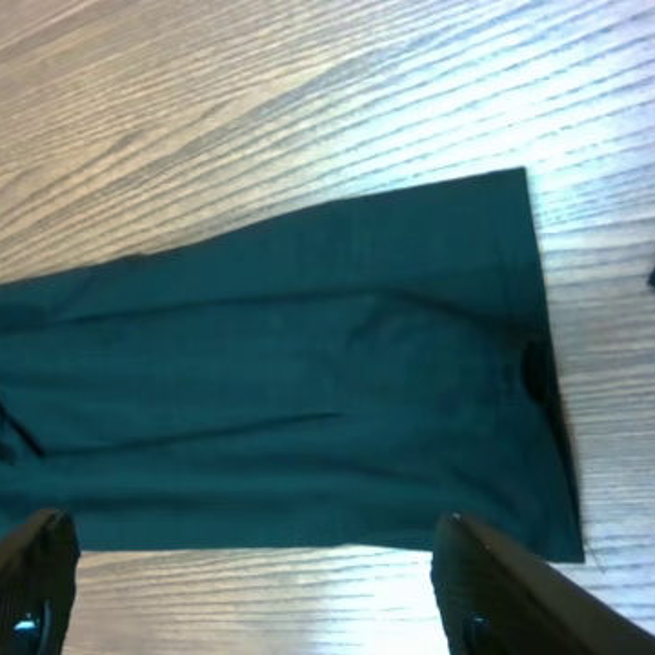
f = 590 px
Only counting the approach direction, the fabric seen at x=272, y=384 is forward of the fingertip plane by 0.27 metres.
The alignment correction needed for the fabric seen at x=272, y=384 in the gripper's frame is 0.01 metres right and 0.13 metres down.
